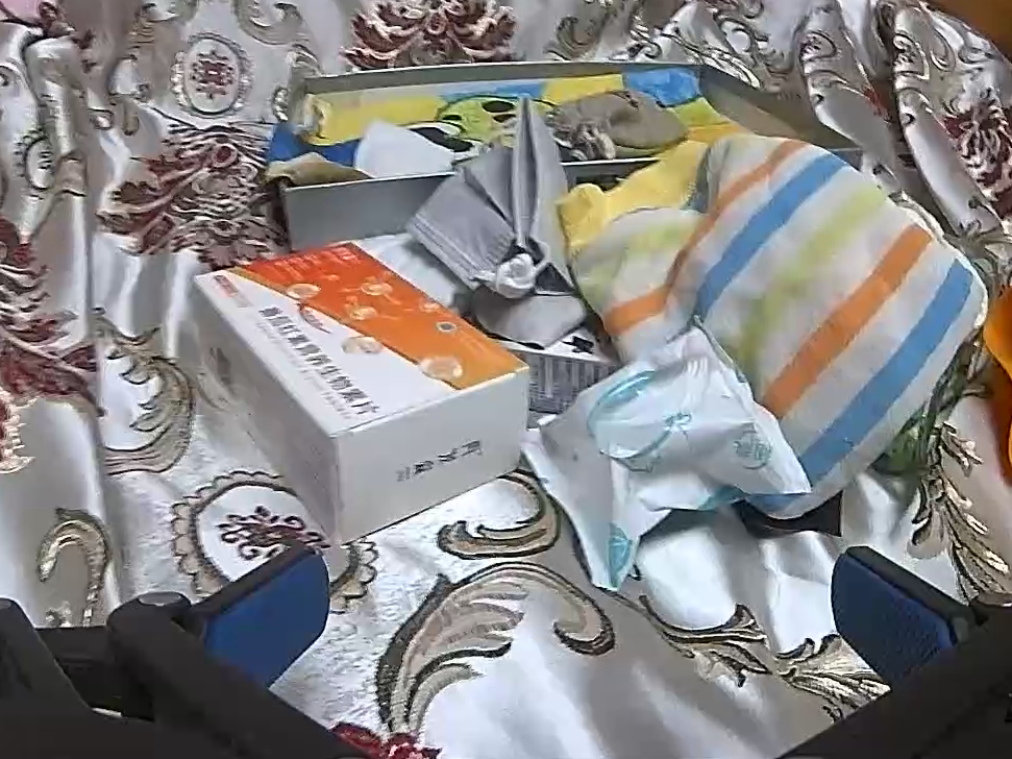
At which pixel can you see the striped cloth, and how far away, in centimetres?
Answer:
(791, 295), 26 centimeters
How far does the grey cloth @ (510, 222) lie from the point of view of this shot? Roughly is fine.
Answer:
About 32 centimeters.
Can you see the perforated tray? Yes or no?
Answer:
No.
Give a pixel on the orange-and-white box, and its distance along the optical axis in centimetres.
Answer:
(364, 378), 24 centimeters
Looking at this photo, what's the depth of the pale printed packet? Roughly is fine.
Answer:
About 24 centimeters.
